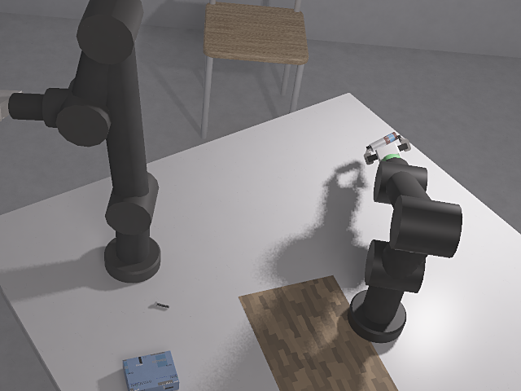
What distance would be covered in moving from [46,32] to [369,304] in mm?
2889

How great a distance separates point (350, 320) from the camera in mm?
1526

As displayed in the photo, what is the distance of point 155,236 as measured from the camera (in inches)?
65.14

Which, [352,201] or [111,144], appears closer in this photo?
[111,144]

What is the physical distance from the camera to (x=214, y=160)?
186.5 cm

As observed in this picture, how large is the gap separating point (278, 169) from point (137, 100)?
25.10 inches

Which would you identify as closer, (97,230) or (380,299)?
(380,299)

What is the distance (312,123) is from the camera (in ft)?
6.628

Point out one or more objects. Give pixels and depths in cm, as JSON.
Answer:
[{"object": "box", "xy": [151, 373], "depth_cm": 137.1}]

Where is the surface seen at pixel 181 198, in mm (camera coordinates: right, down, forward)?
(-186, 7, 1752)

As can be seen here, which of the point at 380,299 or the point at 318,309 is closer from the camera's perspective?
the point at 380,299

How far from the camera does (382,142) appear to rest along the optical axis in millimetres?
1818

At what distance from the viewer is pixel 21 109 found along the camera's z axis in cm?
129.2

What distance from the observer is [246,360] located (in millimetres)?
1447

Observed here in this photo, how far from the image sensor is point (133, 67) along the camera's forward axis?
1242mm

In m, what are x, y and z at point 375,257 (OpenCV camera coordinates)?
(0.215, 0.114, 1.396)

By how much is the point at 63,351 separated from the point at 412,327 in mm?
702

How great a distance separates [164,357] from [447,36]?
3.177m
